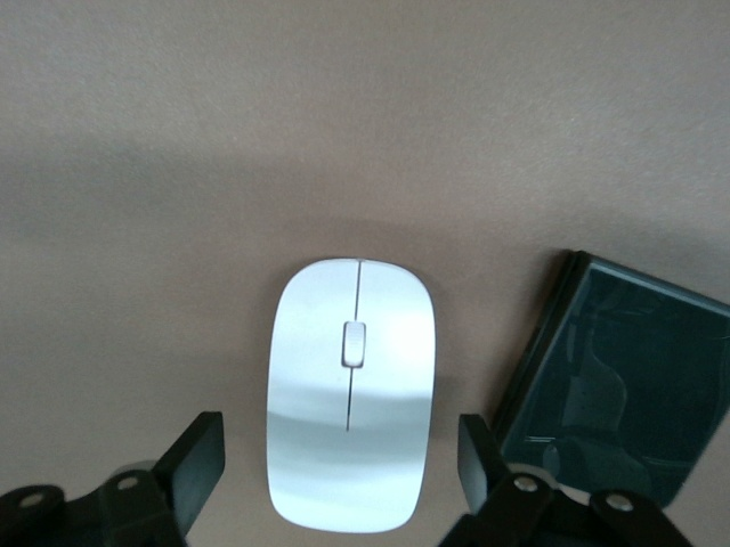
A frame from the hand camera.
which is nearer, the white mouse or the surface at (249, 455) the white mouse
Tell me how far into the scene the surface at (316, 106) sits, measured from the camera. about 14.6cm
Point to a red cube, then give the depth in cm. red cube not visible
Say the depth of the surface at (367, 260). about 15.2cm
